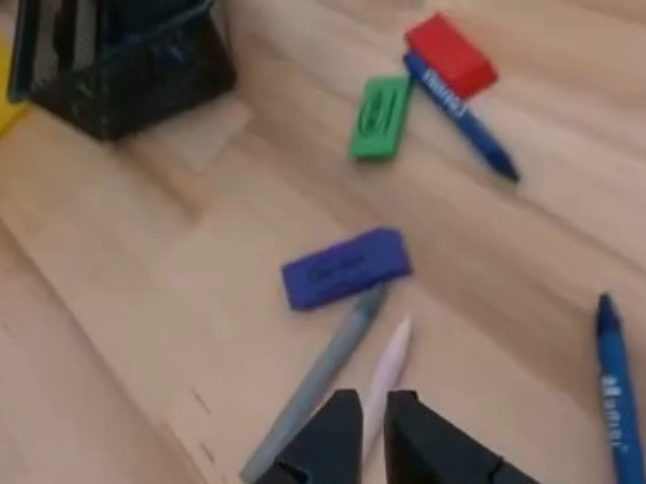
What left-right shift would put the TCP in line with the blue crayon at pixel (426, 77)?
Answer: 1.4in right
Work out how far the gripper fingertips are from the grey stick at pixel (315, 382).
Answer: 4.0in
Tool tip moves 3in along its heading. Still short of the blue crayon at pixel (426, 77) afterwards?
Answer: yep
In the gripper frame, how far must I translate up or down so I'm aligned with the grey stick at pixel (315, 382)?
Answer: 1.6in down
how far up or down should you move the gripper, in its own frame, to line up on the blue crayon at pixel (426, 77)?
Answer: 2.7in up
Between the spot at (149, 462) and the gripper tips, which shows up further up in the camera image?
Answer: the gripper tips
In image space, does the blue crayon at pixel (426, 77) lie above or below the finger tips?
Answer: above
